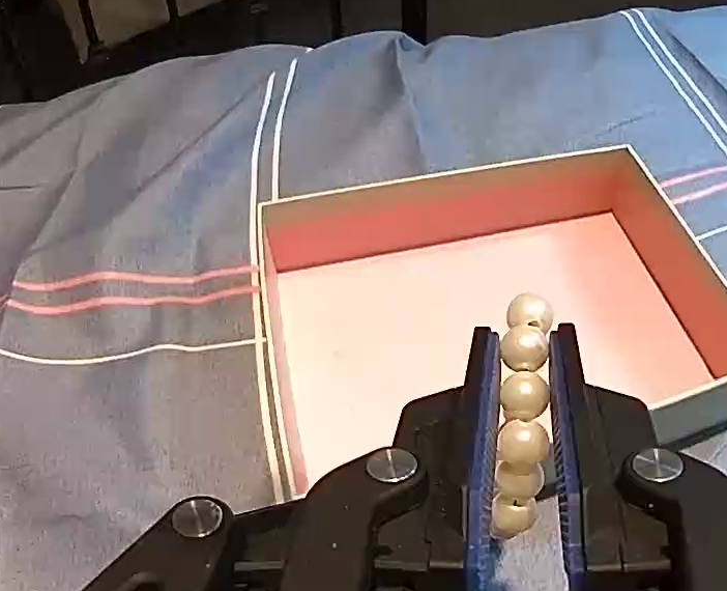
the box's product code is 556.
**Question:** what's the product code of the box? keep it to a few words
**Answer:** it's 556

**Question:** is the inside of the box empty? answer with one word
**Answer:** yes

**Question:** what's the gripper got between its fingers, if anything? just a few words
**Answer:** a string of pearly beads

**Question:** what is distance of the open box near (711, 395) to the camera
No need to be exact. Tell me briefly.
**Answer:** 9 in.

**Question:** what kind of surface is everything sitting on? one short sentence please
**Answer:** it's a greyish-blue cloth with pink and white stripes.

